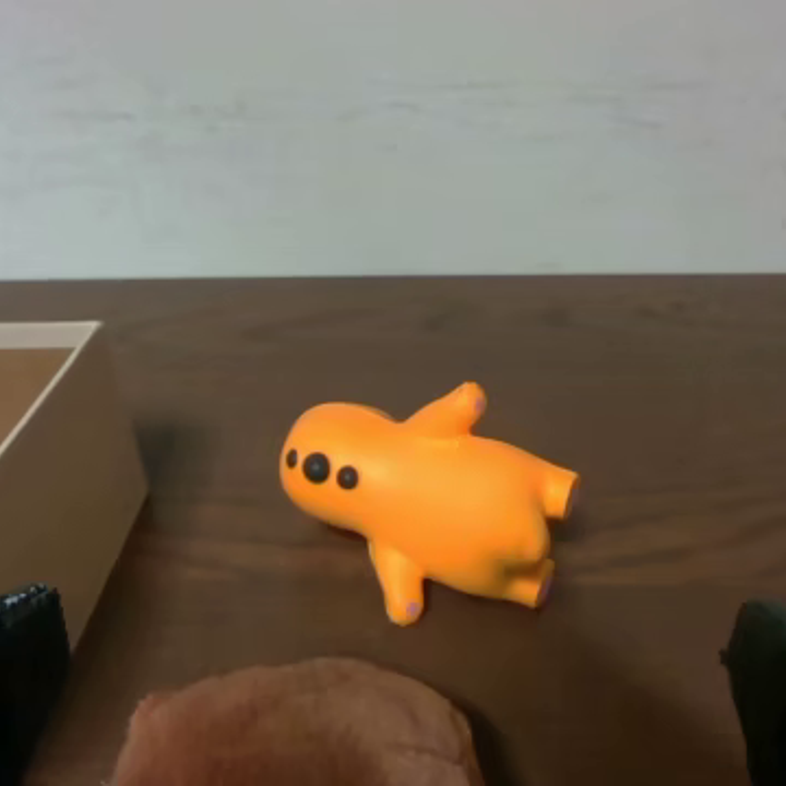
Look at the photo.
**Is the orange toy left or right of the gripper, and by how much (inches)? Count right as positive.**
0.9

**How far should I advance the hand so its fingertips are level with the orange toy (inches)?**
6.8

